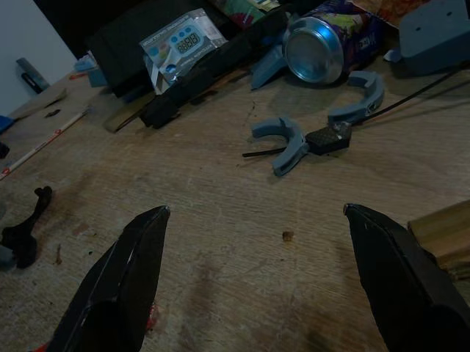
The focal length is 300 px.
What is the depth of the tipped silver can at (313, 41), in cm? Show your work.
Actual span ≈ 5.2 cm
Edge pixels: (313, 17), (313, 83)
Apparent span = 83 - 17 = 66 px
Distance from the camera = focal length × actual span / apparent span = 300 × 5.2 / 66 = 23.6 cm
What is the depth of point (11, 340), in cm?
18.2
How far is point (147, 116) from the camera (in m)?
0.318
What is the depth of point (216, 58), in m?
0.330
